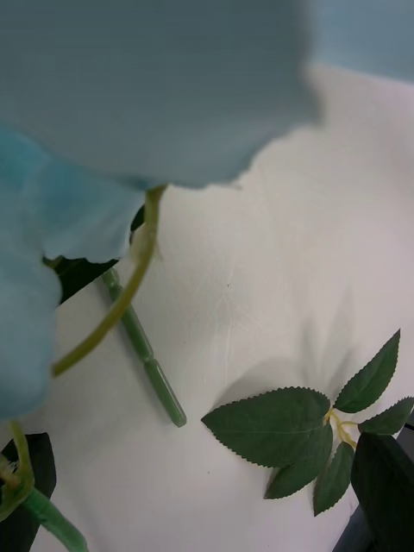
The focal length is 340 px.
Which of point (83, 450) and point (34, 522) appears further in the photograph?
point (83, 450)

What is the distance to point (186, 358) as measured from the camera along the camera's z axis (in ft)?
0.474

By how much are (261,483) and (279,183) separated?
0.523ft

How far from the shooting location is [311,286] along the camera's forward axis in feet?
0.665

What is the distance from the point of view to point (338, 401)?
0.199 m

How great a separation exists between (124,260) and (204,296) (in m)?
0.041

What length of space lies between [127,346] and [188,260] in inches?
1.73

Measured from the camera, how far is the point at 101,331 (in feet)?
0.398

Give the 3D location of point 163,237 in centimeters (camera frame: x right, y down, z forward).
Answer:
(-1.7, -1.6, 13.8)

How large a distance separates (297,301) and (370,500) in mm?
111

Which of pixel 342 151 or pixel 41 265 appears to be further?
pixel 342 151

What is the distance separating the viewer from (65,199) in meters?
0.100

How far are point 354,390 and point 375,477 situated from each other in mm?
112

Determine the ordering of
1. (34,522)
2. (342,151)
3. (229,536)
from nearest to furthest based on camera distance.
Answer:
(34,522) < (229,536) < (342,151)

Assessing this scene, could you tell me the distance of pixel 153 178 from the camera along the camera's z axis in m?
0.129

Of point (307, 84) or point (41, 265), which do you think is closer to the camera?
point (41, 265)

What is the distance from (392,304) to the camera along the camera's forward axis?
27.4 centimetres

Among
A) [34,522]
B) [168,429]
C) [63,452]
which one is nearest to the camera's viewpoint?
[34,522]

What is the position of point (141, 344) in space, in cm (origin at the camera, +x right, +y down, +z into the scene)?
(-2.4, 2.6, 12.9)

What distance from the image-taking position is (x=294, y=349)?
19.2 cm

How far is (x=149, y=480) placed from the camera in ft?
0.435

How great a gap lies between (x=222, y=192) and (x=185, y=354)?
0.248 ft

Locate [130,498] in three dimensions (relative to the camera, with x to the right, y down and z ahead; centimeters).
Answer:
(-2.8, 8.5, 12.7)
